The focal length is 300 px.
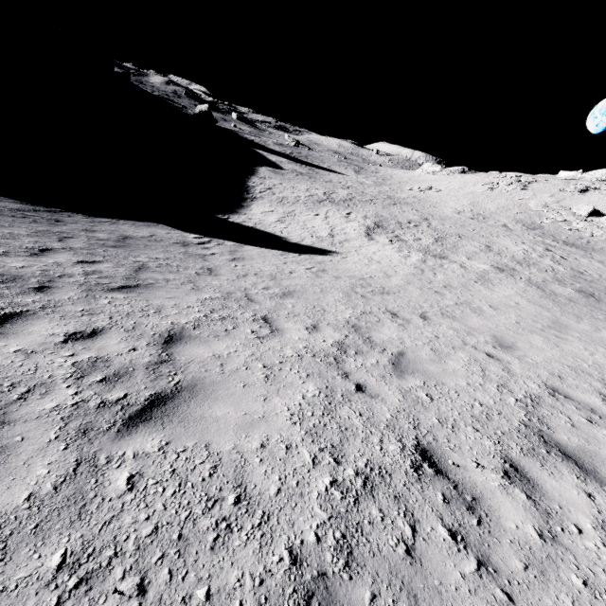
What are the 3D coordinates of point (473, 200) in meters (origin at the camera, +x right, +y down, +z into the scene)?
(24.80, -14.91, 43.97)

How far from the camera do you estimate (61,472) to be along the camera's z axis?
231 centimetres

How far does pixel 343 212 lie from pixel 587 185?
133 feet

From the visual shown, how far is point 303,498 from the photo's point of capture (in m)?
2.60

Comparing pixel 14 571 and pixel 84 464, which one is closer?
pixel 14 571

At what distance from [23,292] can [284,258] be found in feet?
33.3

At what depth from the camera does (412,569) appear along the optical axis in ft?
7.37

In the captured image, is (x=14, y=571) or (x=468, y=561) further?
(x=468, y=561)

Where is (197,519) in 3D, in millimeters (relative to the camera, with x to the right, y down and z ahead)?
(-776, 1591, 2229)

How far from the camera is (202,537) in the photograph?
2.12 metres

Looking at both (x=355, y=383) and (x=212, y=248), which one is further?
(x=212, y=248)

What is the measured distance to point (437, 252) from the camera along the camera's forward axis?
19.8m

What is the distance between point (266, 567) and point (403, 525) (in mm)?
1236

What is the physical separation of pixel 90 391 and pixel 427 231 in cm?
2620

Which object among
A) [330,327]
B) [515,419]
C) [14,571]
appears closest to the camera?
[14,571]

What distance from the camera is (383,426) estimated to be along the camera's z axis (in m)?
3.84

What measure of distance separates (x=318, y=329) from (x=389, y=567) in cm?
481

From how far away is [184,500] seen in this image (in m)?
2.34

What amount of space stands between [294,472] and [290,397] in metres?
1.22

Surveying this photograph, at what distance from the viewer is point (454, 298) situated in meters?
11.9

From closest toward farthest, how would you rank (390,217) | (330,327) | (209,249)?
(330,327) → (209,249) → (390,217)

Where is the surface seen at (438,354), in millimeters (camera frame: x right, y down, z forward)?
(2922, 1110, 6516)

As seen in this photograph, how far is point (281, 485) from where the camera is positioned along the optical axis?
2.67 metres
